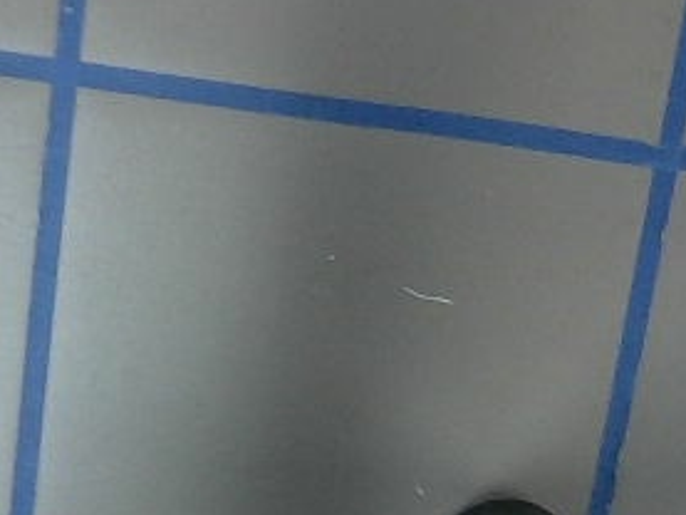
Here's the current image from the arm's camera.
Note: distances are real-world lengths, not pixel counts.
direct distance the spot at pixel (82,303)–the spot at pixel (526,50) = 0.203 m
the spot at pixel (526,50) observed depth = 0.452 m
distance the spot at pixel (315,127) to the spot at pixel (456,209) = 0.066 m
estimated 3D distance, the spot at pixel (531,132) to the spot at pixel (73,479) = 0.235 m
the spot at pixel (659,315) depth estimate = 0.474 m
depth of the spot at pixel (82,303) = 0.460 m
